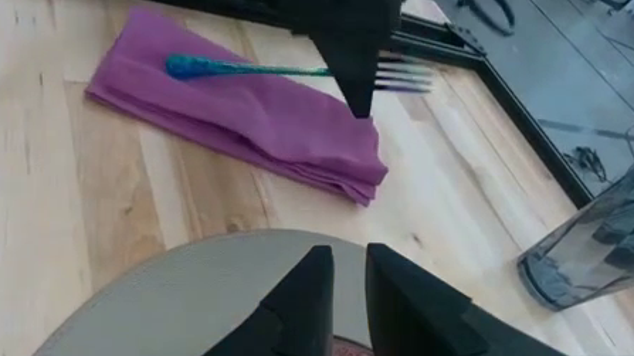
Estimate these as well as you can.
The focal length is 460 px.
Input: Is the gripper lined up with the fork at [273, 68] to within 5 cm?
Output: Yes
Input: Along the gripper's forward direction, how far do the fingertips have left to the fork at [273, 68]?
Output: About 349 mm along the axis.
